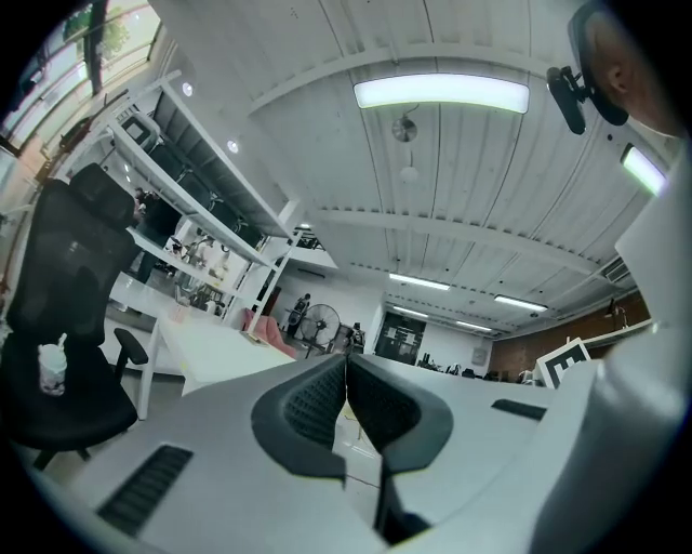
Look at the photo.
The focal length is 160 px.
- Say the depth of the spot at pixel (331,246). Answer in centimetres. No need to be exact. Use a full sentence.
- From the lens, the spot at pixel (331,246) is about 396 centimetres away.
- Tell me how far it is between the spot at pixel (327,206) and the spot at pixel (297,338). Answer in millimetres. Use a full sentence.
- The spot at pixel (297,338) lies at a distance from the spot at pixel (327,206) of about 4371 millimetres.
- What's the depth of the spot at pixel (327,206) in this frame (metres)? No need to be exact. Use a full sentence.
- From the viewpoint of this photo, the spot at pixel (327,206) is 2.93 metres away.
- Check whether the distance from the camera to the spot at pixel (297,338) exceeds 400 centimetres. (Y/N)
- Y
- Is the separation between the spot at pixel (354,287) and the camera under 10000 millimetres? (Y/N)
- Y
